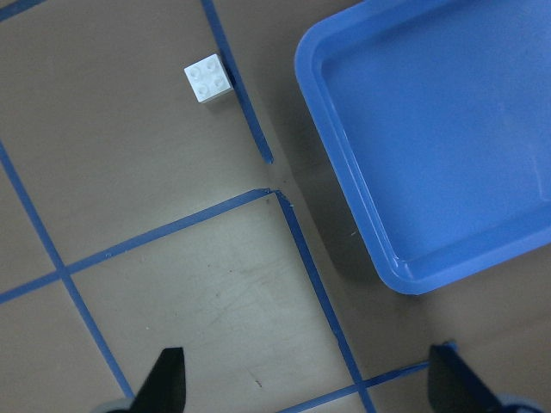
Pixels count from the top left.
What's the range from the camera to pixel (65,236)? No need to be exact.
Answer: Pixel (65,236) sits about 39 centimetres away.
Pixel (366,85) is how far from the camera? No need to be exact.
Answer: About 36 centimetres.
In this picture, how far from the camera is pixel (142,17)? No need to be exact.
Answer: 35 centimetres from the camera.
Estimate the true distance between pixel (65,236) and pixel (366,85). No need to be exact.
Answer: Somewhere around 32 centimetres.
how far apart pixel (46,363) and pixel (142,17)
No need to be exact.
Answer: Around 37 centimetres.
